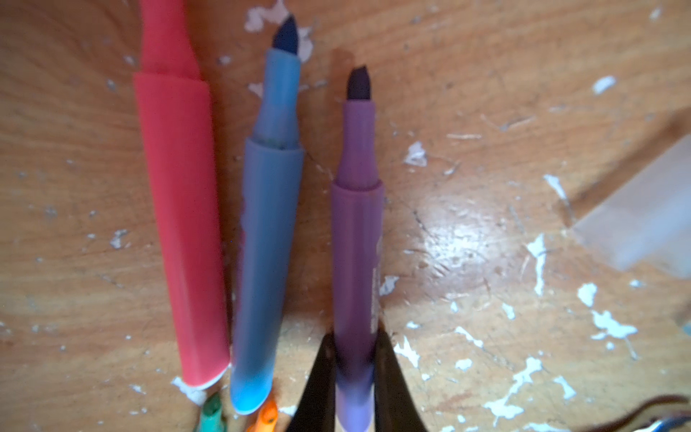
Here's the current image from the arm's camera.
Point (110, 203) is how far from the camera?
7.8 cm
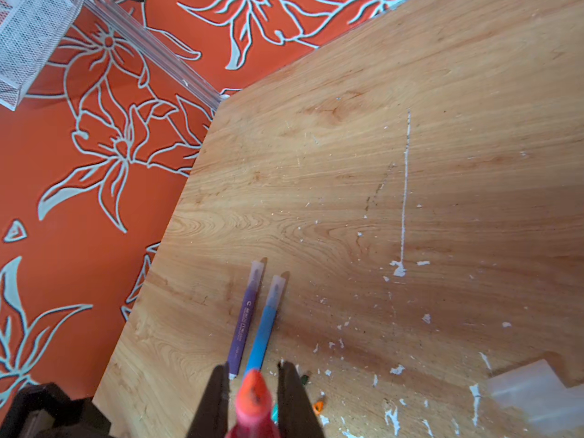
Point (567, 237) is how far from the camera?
23.1 cm
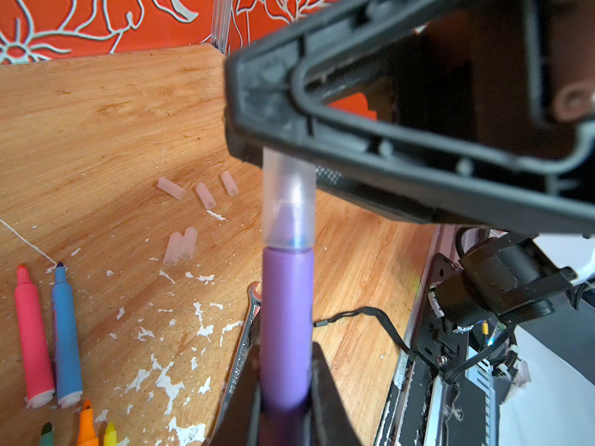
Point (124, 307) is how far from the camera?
24.5 cm
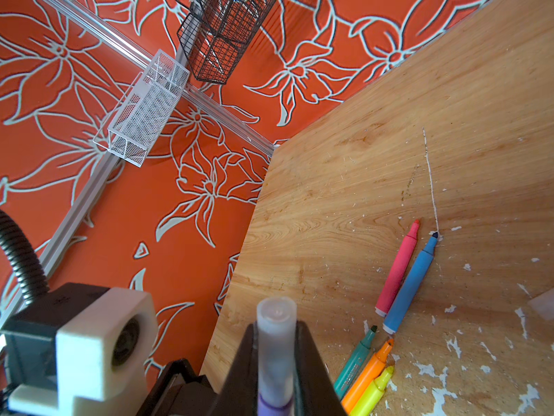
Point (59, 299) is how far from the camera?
10.6 cm
